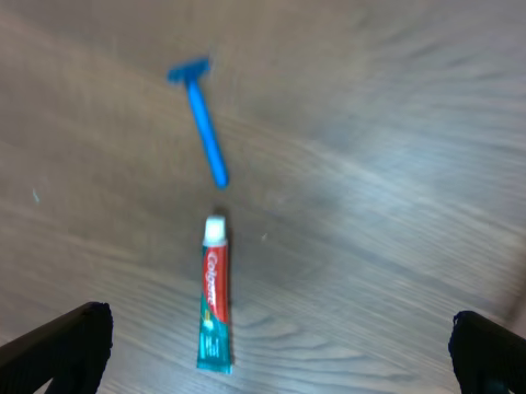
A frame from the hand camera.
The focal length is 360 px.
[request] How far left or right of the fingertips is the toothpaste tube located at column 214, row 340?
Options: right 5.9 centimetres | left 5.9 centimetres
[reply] left 5.9 centimetres
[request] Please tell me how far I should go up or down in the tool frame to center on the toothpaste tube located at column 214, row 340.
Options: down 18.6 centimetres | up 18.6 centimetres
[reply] down 18.6 centimetres
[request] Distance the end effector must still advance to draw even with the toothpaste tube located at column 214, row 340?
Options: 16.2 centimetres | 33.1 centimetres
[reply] 16.2 centimetres
